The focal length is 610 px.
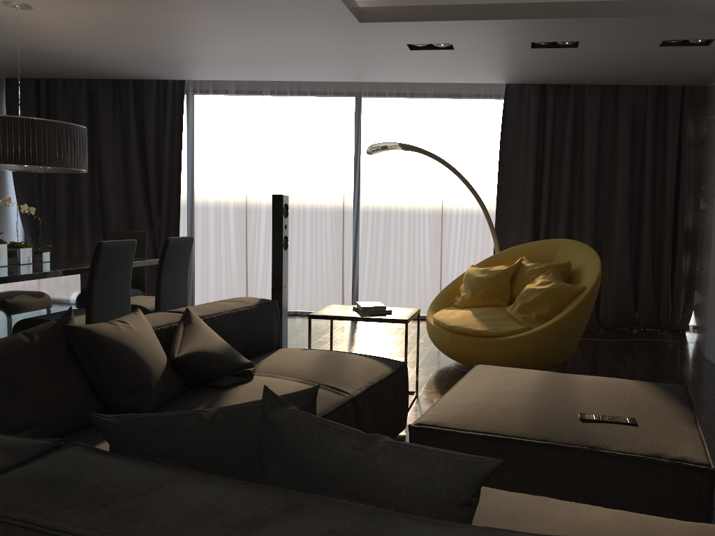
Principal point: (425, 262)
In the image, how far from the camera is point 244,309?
323cm

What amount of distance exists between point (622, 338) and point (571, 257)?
1.72 meters

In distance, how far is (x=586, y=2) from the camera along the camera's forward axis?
4073 mm

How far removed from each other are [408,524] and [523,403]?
5.13 feet

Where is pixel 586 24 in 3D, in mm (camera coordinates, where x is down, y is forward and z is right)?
(-1629, 4206, 1110)

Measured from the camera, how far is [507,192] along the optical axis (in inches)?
251

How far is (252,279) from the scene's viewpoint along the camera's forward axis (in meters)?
6.94

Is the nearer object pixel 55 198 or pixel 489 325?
pixel 489 325

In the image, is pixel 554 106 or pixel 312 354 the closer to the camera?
pixel 312 354

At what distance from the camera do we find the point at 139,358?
2.22 m

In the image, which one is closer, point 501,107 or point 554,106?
point 554,106

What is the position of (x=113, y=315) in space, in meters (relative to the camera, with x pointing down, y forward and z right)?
(0.33, 3.80, -1.93)

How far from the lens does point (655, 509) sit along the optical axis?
2009mm

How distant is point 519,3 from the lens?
4139mm

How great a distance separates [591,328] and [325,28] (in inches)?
159

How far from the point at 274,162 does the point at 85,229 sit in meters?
2.16

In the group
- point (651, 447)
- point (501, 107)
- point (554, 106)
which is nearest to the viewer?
point (651, 447)

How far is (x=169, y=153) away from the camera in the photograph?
6682 mm

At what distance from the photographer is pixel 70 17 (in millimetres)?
4348

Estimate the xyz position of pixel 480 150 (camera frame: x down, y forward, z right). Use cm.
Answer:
(-121, 667, 60)

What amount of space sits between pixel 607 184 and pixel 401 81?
2364mm

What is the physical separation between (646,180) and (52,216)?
6.39 m

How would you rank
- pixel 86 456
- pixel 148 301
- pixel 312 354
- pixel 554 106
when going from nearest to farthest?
pixel 86 456 < pixel 312 354 < pixel 148 301 < pixel 554 106
